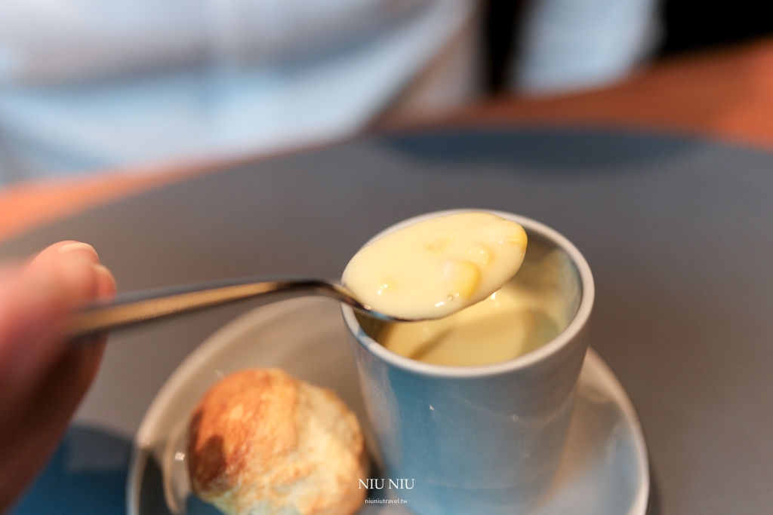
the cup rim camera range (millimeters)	230
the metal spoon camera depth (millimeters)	221
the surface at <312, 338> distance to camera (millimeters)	340
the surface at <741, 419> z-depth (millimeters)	314
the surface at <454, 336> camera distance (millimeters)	293
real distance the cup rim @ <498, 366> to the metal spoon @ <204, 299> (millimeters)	82
